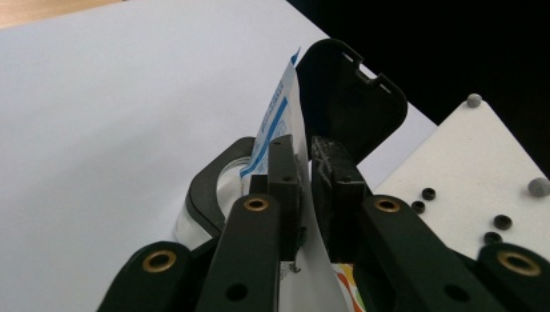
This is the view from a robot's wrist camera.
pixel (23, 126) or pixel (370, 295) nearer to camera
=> pixel (370, 295)
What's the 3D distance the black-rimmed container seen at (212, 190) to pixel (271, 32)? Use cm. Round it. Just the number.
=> 34
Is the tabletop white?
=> Yes, it is.
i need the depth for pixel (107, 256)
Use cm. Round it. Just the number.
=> 20
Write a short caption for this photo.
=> Gripper pinching a thin packet
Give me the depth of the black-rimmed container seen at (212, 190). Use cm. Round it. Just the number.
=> 17
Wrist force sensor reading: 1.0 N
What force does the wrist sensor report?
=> The wrist sensor reports a force of 1.0 N.
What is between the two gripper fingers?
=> A thin white packet with blue markings
